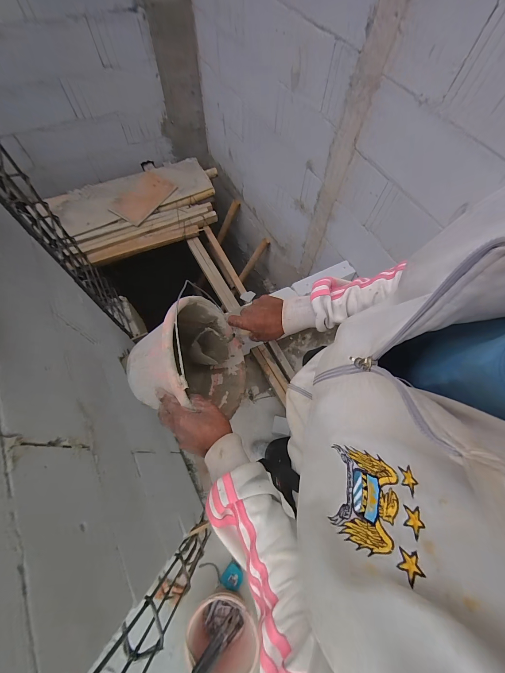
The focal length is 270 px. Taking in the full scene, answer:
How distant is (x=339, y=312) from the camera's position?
1.389 feet

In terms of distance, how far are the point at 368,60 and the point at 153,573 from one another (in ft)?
4.532

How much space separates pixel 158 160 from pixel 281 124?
1.005 metres

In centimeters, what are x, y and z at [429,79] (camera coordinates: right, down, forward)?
(44.2, -64.1, 66.3)

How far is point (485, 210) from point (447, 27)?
77.1 cm

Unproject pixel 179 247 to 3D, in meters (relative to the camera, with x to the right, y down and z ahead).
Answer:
(-0.455, -0.553, 1.649)

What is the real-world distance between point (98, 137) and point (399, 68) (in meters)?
1.598

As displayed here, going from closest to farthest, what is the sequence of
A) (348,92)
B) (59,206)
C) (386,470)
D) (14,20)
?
(386,470) < (348,92) < (14,20) < (59,206)

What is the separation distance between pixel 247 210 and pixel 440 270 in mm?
1894

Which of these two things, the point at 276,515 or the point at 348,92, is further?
the point at 348,92

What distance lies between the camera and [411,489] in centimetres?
14.2

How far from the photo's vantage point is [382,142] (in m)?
0.822

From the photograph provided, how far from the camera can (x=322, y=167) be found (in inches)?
43.85

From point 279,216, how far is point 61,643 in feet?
5.356

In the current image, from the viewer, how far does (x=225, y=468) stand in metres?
0.365

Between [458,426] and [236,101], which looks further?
[236,101]

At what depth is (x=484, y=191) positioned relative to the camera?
66.2 cm

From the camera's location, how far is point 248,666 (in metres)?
0.921

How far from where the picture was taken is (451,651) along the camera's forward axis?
0.316 feet

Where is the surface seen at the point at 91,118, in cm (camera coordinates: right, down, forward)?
(-87.5, -118.6, 144.6)

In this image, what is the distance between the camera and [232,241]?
7.304 feet

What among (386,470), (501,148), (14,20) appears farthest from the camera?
(14,20)

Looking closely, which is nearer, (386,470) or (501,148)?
(386,470)
